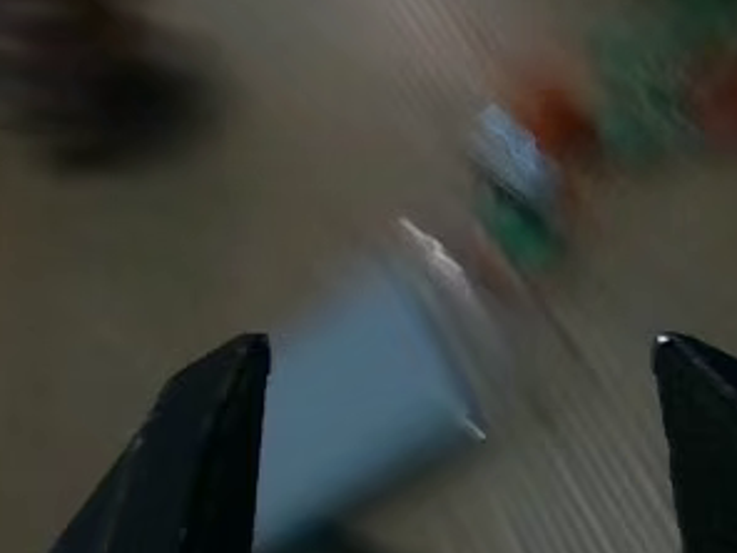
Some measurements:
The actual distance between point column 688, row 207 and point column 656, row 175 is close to 13 mm.
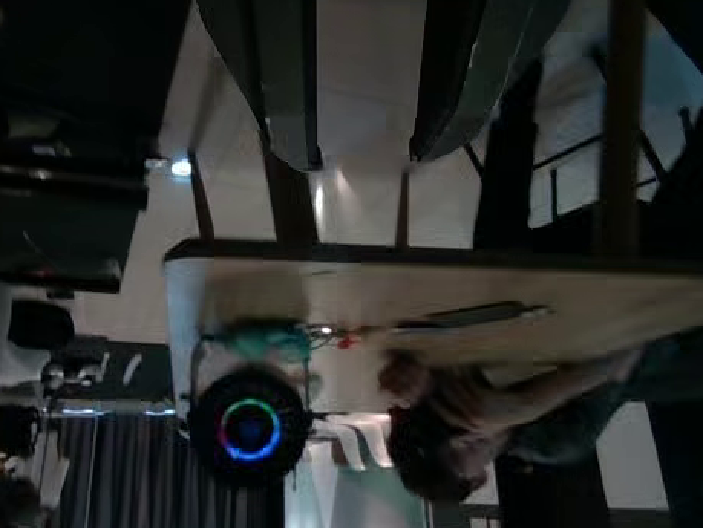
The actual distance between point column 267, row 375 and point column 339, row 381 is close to 405 mm.
